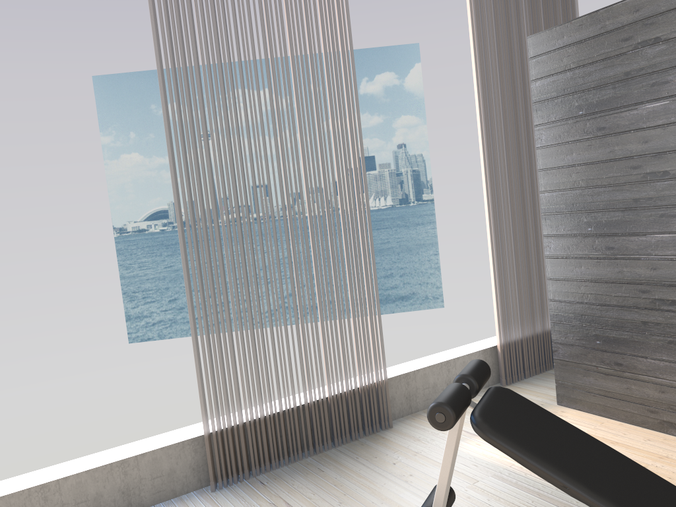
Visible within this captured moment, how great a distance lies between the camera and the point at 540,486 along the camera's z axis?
2.55 meters

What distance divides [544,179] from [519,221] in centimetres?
67

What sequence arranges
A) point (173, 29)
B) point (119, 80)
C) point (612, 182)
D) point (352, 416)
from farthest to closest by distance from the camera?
point (119, 80), point (352, 416), point (612, 182), point (173, 29)

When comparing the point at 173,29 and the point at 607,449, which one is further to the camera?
the point at 173,29

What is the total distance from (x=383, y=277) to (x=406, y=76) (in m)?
11.1

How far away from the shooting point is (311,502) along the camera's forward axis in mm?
2631

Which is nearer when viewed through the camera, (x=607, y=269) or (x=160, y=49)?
(x=160, y=49)

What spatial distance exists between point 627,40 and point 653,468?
200 cm

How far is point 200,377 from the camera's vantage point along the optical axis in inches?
110

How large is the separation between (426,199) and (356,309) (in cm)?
2993

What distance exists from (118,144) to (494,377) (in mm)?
31451

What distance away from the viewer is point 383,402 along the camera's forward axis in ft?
11.1

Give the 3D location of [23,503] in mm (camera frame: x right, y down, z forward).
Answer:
(-1329, 1056, 2474)

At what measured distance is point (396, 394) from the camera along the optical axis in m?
3.52

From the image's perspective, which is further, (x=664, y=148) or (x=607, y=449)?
(x=664, y=148)

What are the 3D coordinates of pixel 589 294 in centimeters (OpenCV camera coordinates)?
(137, 23, 319)

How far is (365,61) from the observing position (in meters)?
31.9

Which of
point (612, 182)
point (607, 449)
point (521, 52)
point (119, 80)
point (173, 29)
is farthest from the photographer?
point (119, 80)

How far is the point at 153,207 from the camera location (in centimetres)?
3210

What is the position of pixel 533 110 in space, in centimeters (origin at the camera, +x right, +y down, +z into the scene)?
(112, -82, 334)

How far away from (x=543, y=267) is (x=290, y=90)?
2198 mm

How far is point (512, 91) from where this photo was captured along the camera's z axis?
3.92 metres

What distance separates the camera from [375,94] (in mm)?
32110
